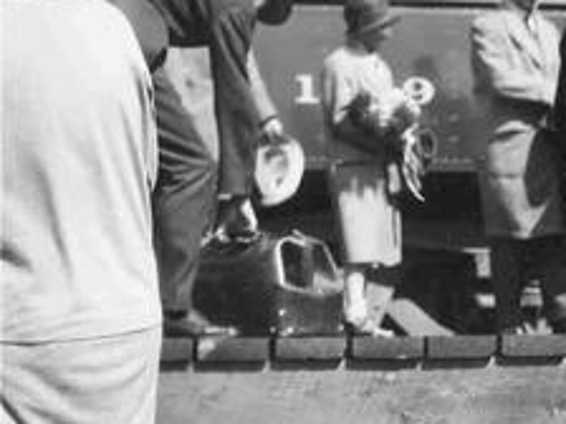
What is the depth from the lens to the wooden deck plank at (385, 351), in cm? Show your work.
Edge pixels: (348, 351), (423, 351)
Physical size parallel to the image plane ~ 22.1 cm
Size in the image = 423 - 348 = 75 px
Focal length ~ 1640 px
Depth = focal length * physical size / size in the image = 1640 * 22.1 / 75 = 483.3 cm
